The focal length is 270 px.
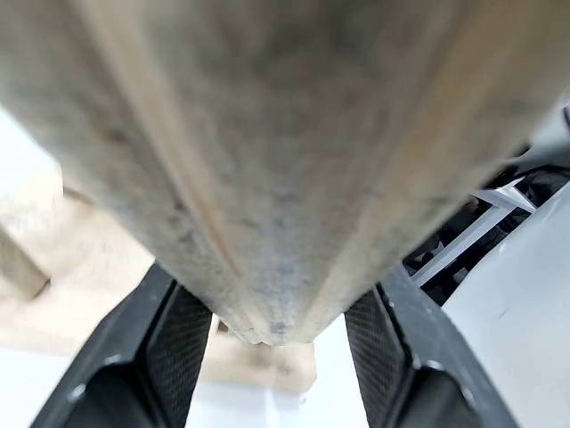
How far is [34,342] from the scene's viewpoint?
6.10 inches

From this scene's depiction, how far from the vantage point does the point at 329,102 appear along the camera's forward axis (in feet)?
0.104

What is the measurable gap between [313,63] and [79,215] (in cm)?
24.7

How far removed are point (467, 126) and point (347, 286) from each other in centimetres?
4.1

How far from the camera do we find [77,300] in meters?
0.171

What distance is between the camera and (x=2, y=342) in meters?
0.150

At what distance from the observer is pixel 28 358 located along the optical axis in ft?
0.499

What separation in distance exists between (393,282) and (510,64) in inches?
1.84

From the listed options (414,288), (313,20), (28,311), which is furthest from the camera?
(28,311)

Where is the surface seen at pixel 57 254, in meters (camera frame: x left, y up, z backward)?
(0.159, -0.018, -0.188)

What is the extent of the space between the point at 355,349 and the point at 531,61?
0.225 ft

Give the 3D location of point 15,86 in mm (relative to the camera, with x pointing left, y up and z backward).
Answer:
(31, 16, -30)

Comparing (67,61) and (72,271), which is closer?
(67,61)

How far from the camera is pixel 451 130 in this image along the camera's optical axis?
0.112ft

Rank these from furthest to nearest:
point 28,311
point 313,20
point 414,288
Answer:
point 28,311, point 414,288, point 313,20

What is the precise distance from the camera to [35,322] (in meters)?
0.157

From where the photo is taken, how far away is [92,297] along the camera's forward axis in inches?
6.80

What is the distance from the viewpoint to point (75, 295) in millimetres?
172

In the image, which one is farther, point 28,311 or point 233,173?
point 28,311

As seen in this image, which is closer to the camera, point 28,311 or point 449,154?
point 449,154

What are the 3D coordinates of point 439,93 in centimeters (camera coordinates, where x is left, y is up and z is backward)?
(-1.8, 1.6, -3.1)
